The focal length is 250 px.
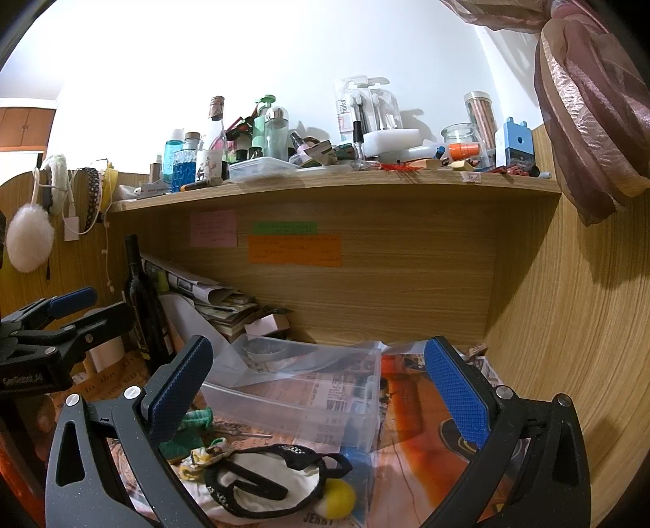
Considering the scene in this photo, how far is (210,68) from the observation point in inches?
19.76

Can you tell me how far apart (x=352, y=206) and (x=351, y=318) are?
22.8 centimetres

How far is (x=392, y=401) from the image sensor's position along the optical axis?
36.7 cm

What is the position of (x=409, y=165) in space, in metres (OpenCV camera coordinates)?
(0.097, -0.109, 0.239)

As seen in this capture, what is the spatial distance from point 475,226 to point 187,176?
524 millimetres

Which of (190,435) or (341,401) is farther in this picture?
(341,401)

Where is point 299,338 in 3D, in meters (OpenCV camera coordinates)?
(-0.043, 0.160, 0.555)

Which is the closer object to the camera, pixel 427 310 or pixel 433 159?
pixel 433 159

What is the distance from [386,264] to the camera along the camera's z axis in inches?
18.68

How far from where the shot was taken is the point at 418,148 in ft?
0.90

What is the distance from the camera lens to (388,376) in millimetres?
441

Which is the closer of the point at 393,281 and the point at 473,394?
the point at 473,394

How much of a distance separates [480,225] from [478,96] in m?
0.25

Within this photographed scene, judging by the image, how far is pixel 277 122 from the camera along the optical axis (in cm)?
36.8

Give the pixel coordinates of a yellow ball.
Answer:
(339, 499)

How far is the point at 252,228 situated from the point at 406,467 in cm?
52.6

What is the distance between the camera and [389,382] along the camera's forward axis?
1.370 feet

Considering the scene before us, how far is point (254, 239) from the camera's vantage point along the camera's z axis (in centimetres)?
54.0
